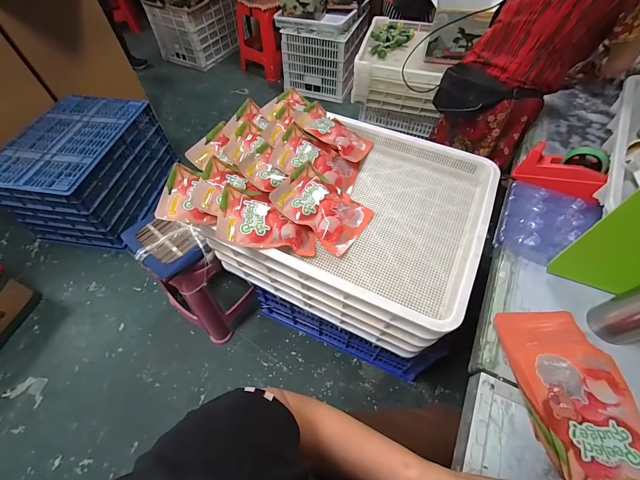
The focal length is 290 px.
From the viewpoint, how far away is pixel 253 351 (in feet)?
3.902

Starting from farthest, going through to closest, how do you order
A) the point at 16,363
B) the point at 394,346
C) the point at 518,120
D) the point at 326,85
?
the point at 326,85 > the point at 16,363 > the point at 518,120 > the point at 394,346

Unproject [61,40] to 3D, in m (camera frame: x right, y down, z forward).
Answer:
(-1.249, -0.963, 1.417)

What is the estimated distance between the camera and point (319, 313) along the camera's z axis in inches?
31.45

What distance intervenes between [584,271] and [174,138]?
7.651 feet

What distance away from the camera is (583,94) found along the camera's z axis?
105.7cm

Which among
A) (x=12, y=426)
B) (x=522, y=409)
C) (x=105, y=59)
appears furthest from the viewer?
(x=105, y=59)

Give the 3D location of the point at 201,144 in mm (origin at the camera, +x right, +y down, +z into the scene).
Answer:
(-291, -235, 722)

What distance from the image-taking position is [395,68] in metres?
1.268

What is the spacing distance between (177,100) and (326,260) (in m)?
2.060

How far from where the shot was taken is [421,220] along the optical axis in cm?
71.8

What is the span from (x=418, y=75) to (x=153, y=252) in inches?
48.89

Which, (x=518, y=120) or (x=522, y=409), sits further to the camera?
(x=518, y=120)

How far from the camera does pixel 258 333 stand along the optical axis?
4.015 feet

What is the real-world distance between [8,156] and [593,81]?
236.9 centimetres

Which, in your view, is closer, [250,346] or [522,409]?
[522,409]

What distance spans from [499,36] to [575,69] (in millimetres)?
524

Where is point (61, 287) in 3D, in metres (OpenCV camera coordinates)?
(-1.190, 0.218, 1.347)

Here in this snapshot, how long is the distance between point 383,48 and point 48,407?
2.009 meters

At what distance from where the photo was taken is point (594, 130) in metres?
0.949

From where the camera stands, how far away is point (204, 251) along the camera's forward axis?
2.916 ft

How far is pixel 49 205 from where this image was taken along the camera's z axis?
120.8 centimetres

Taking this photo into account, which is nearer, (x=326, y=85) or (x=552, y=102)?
(x=552, y=102)
